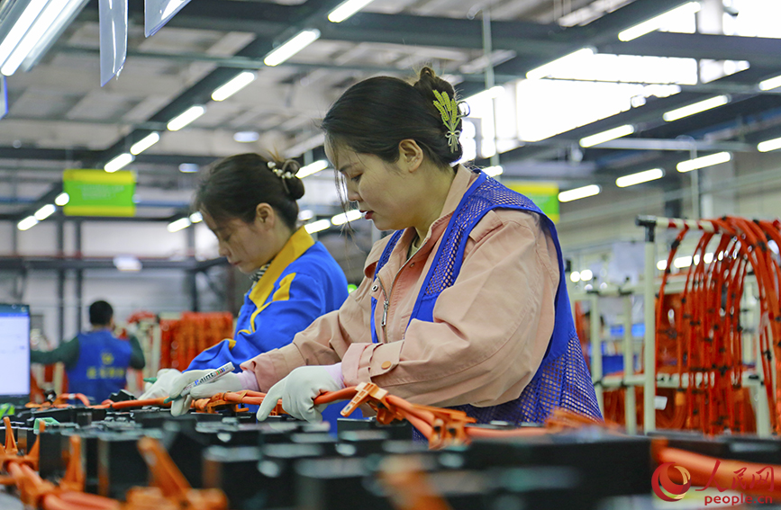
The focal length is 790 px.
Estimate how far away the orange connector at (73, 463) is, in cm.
80.1
